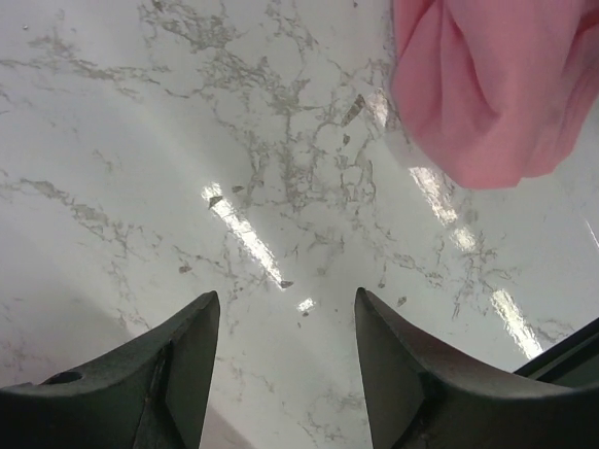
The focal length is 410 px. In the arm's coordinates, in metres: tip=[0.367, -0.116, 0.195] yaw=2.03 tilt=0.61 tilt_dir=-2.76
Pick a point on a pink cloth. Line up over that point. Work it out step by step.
Pink cloth: pixel (497, 82)
Spot straight below the gripper: (275, 211)
Gap right in the image ~ 0.128 m
Gap up in the image ~ 0.089 m
Image right, in the arm's axes = (cos(yaw), sin(yaw)) = (cos(2.03), sin(2.03)) = (-0.443, 0.896)
Image up, in the arm's axes = (-sin(yaw), cos(yaw)) = (-0.896, -0.443)
Move = gap right * image right + gap up * image up = 0.128 * (-0.443, 0.896) + 0.089 * (-0.896, -0.443) = (-0.136, 0.075) m
Target = tip + move = (0.367, -0.116) + (-0.136, 0.075) = (0.231, -0.041) m
Length of the move = sqrt((-0.136)**2 + 0.075**2) = 0.155 m
Lined up before the move (within 0.02 m)? 0.155 >= 0.02, so no
